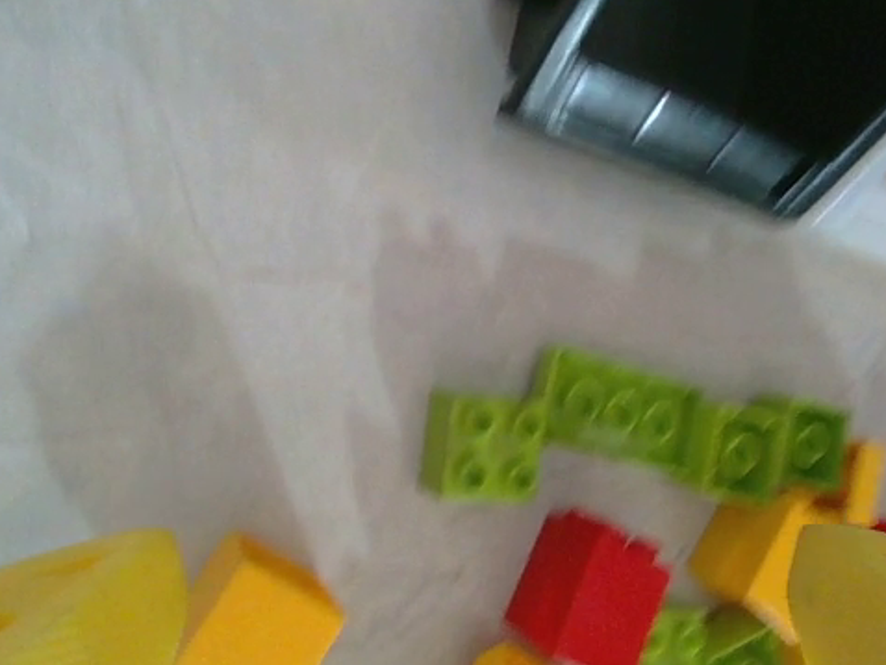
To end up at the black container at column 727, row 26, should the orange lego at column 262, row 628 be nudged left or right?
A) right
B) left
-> A
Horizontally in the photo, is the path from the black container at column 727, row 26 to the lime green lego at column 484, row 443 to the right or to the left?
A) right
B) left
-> B
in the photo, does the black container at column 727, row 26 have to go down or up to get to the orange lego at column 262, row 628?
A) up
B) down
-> B
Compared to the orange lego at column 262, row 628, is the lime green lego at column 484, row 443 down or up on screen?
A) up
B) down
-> A
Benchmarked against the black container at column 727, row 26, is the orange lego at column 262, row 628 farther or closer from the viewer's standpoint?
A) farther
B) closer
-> B
